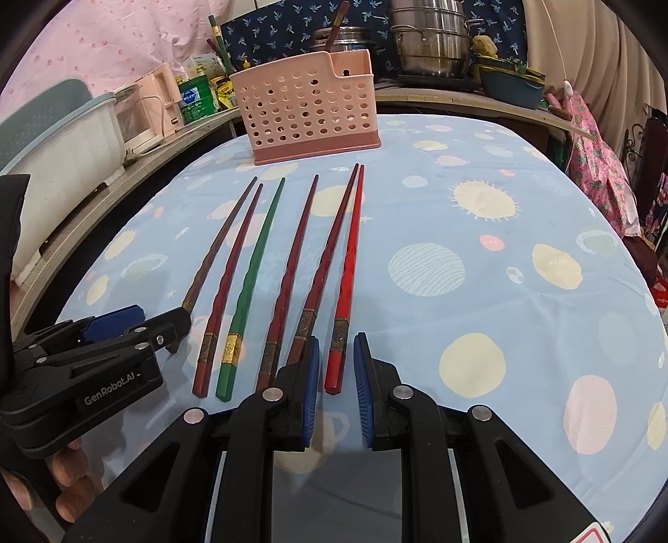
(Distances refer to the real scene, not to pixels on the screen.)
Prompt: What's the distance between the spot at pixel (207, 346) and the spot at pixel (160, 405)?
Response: 0.051 m

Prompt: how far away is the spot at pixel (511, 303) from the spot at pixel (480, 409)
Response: 0.093 m

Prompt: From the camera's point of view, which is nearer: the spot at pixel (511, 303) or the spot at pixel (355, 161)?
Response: The spot at pixel (511, 303)

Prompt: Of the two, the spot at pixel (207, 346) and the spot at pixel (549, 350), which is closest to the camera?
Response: The spot at pixel (549, 350)

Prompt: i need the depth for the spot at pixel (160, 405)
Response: 0.117 m

